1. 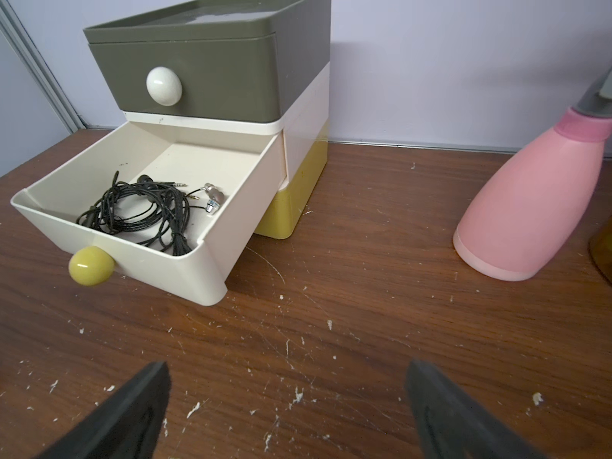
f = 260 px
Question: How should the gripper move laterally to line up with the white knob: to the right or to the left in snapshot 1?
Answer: Left

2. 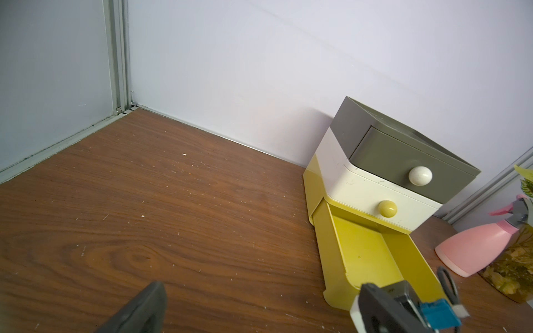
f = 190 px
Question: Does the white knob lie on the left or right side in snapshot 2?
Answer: Right

